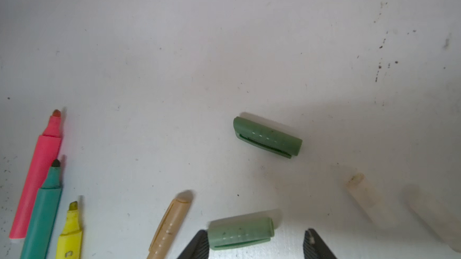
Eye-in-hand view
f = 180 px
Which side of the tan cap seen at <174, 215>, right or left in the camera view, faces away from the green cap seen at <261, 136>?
left

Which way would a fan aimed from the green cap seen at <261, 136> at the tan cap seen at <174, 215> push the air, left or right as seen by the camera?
left

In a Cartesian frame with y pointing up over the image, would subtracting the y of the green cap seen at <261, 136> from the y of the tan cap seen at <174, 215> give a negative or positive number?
negative

